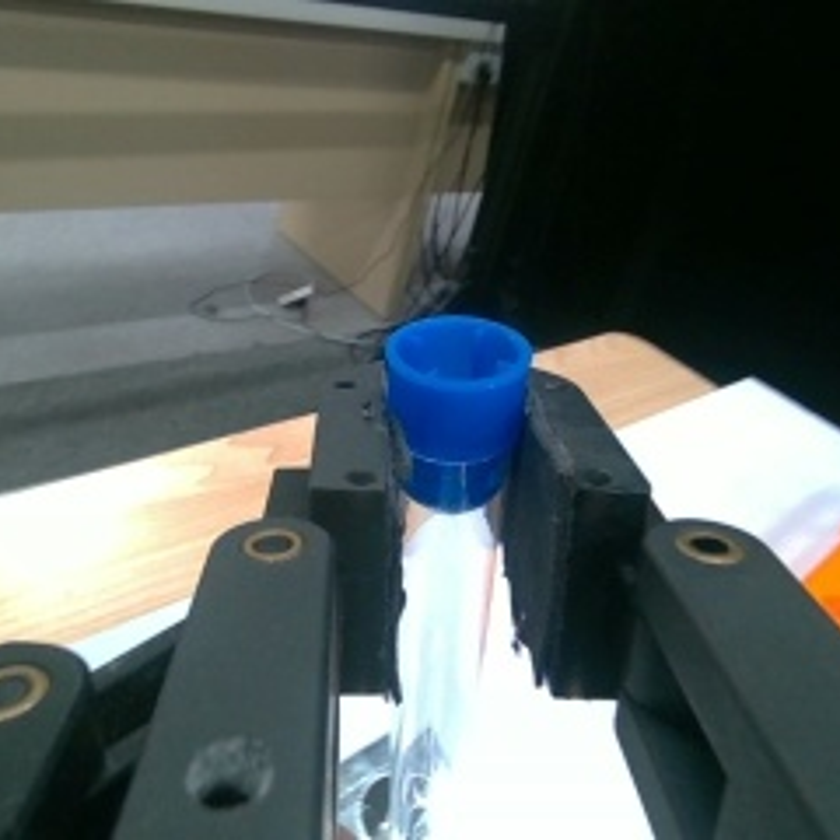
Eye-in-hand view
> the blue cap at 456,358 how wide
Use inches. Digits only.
0.6
